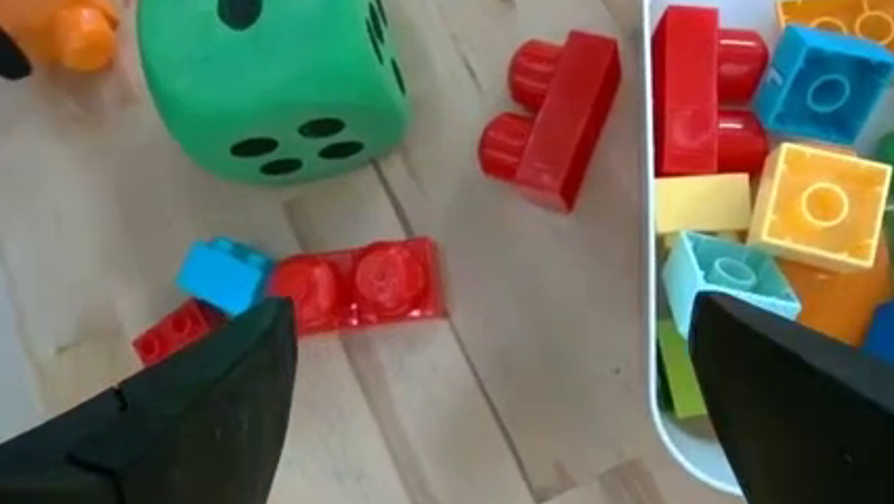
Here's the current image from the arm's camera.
(1) Lateral shift needed to align the end effector with the green die?
(A) right 7.0 cm (B) left 7.0 cm
Solution: (B)
(2) How far must the end effector move forward until its tips are level with the green die?
(A) 13.5 cm (B) 7.1 cm (C) 25.6 cm (D) 3.8 cm
Solution: (A)
(3) Tool frame: the green die's up/down offset from the tool axis?
(A) down 3.1 cm (B) up 3.1 cm
Solution: (B)
